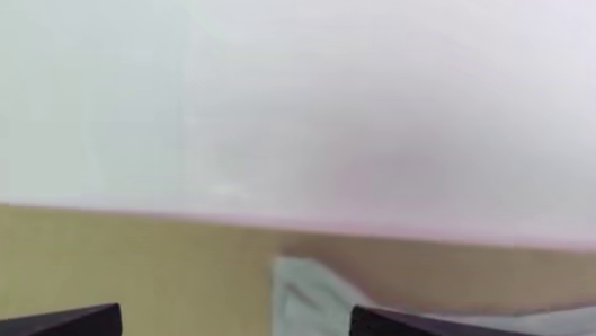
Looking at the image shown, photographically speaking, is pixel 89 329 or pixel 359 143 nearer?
pixel 89 329

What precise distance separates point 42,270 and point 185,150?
0.15m

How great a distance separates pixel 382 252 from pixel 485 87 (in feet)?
0.54

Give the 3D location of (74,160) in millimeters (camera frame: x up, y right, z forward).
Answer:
(10, -175, 273)

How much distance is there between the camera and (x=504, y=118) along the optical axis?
0.944 ft

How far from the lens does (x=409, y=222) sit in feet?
1.15

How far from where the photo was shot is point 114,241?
27.9cm

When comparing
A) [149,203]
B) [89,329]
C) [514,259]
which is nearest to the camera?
[89,329]

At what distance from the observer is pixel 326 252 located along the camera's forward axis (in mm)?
315

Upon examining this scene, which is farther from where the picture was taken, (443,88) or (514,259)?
(514,259)

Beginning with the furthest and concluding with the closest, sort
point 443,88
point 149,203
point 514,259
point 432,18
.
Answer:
1. point 514,259
2. point 149,203
3. point 443,88
4. point 432,18

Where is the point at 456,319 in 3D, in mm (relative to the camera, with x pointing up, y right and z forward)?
(-123, 140, 296)

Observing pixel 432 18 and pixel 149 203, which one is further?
pixel 149 203

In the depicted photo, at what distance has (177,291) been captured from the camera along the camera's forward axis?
0.861 feet

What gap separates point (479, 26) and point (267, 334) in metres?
0.27

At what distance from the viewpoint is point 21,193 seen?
283 millimetres

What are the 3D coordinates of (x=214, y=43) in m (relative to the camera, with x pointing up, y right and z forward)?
(0.081, -0.051, 0.239)

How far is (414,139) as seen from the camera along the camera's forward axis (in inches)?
11.62

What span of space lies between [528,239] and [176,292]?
37.6 cm

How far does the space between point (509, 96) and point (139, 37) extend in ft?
0.91

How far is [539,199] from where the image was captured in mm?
352

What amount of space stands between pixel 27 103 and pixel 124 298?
6.56 inches

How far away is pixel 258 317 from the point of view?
263 mm
